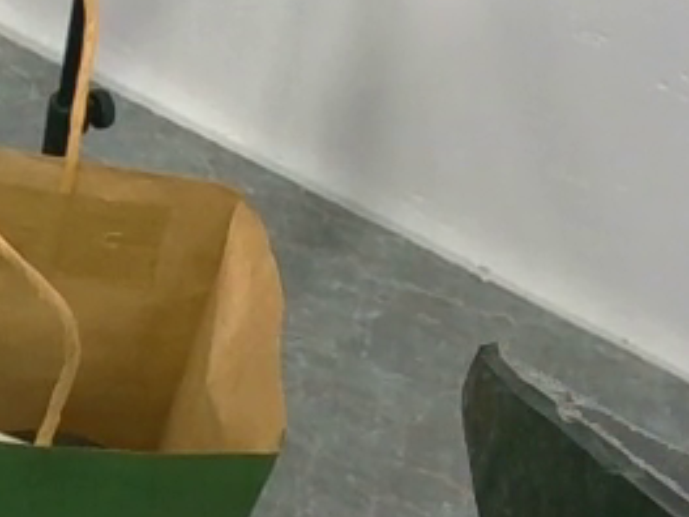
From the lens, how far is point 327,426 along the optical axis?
0.69 metres

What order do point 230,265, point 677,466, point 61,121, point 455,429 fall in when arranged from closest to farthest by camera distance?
1. point 677,466
2. point 230,265
3. point 61,121
4. point 455,429

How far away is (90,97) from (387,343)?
0.27 metres

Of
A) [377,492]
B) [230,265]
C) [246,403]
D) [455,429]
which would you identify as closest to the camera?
[246,403]

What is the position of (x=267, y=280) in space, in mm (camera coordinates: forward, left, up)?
(382, 27, -7)

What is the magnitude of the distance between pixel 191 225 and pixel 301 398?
306 mm

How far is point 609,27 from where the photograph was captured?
714mm

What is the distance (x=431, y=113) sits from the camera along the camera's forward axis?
2.596ft

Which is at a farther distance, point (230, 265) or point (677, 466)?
point (230, 265)

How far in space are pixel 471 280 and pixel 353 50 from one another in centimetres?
18.0

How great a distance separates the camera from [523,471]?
131mm

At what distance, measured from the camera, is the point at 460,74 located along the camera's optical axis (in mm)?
766

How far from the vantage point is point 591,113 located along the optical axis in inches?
29.53

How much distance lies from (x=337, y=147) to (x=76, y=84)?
303mm

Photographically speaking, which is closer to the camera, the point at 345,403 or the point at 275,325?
the point at 275,325

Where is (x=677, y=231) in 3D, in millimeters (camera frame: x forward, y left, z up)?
(778, -211, 18)

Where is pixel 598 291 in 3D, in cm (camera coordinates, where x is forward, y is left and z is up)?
(82.2, -17.1, -2.3)

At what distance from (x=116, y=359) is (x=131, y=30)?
1.453 feet

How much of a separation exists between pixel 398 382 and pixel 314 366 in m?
0.05

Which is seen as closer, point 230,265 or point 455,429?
point 230,265

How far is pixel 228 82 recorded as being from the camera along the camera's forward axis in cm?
83.4

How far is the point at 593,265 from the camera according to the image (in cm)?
81.4

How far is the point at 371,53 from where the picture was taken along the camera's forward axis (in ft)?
2.56
